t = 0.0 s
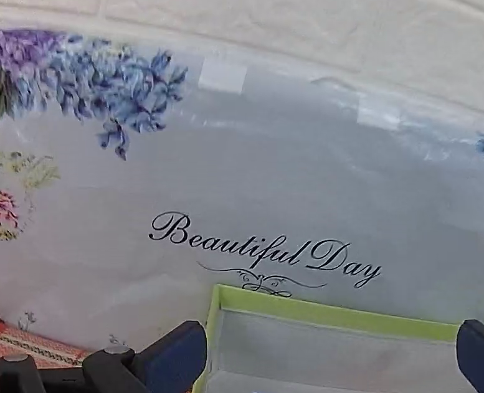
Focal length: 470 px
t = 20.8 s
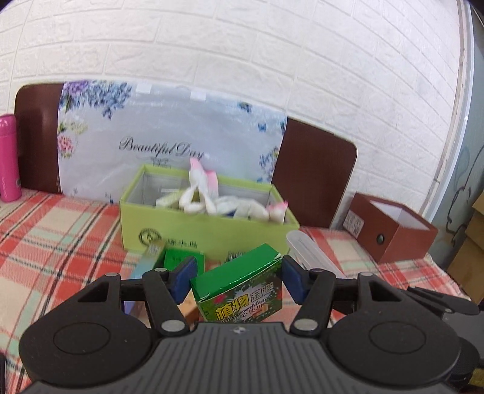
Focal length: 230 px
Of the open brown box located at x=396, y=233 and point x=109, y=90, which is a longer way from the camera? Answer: the open brown box located at x=396, y=233
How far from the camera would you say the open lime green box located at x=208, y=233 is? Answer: 32.8 centimeters
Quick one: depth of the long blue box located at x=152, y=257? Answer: 28.0 centimeters
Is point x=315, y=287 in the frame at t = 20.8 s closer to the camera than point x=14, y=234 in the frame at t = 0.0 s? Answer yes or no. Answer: yes
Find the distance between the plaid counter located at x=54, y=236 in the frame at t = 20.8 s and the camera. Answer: 28.6 centimeters
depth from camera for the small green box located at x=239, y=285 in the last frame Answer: 12.3 centimeters
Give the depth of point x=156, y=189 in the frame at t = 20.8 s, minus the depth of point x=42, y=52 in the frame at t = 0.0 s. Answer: 13.9 centimeters
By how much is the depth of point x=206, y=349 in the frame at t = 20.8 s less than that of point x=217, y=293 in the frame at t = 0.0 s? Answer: 28.8 centimeters
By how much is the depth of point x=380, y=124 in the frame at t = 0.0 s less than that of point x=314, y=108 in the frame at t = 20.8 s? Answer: 15.4 centimeters
